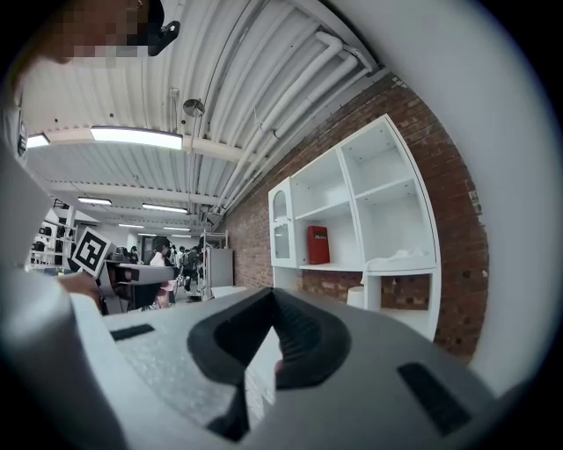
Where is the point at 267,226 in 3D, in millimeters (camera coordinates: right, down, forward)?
(-148, 27, 1765)

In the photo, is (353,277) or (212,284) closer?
(353,277)

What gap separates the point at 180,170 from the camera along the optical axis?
6.828 ft

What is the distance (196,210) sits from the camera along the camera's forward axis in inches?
150.88

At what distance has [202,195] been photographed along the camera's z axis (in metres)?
3.143

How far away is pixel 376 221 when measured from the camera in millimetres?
663

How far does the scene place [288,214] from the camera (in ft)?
3.043

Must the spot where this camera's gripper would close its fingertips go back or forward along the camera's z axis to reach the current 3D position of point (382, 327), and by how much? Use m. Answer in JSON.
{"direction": "back", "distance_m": 0.062}

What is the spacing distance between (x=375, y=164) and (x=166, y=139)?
1891mm

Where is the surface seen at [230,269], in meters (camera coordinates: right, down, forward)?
(-1.070, 0.990, 2.735)

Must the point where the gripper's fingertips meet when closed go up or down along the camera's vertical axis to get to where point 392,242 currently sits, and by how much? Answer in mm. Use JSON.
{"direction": "down", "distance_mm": 43}

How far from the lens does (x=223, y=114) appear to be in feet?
4.035

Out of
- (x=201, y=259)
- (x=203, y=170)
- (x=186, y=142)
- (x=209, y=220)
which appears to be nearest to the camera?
(x=186, y=142)

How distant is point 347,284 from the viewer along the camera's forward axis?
82.0cm

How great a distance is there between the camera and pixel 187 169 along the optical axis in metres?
2.106

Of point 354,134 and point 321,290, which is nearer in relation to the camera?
point 354,134

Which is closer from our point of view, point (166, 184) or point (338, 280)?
point (338, 280)

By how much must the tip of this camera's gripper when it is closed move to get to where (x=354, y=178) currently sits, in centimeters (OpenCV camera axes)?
(40.3, -29.0, 51.1)

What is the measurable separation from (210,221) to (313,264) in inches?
149.01

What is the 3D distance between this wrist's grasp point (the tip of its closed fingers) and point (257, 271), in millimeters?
1933

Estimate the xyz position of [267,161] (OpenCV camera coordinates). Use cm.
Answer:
(-14.5, -82.7, 164.1)

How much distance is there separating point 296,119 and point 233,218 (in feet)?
8.632

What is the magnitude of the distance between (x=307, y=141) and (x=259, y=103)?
69.9 centimetres

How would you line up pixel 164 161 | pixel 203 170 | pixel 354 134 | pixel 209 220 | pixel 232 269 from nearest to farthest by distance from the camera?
pixel 354 134 < pixel 164 161 < pixel 203 170 < pixel 232 269 < pixel 209 220

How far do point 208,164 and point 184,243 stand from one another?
3.183 metres

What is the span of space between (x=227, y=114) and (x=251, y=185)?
122.0 cm

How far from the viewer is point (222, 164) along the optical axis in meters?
2.143
